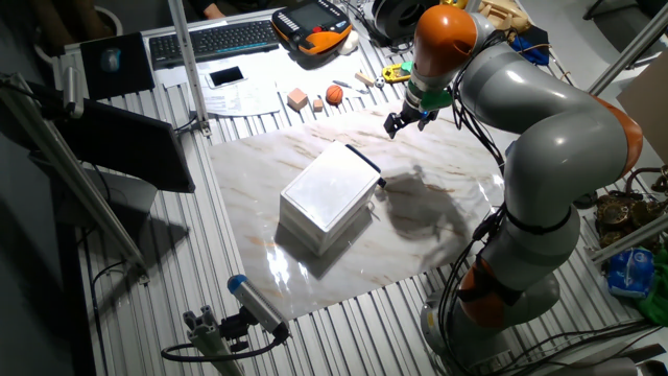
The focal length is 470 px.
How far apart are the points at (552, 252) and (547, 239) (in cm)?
3.7
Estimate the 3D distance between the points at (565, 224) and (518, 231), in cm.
8.1
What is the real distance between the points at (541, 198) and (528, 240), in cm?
13.2
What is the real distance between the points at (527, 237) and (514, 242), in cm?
3.8
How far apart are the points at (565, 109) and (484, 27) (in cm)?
30.9
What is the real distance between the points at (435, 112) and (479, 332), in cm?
57.9
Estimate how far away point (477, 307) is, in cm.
95.9
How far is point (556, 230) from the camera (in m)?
0.796
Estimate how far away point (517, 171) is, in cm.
74.1
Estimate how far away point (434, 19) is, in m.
0.957
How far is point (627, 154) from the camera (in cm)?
71.7
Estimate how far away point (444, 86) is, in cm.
109.5
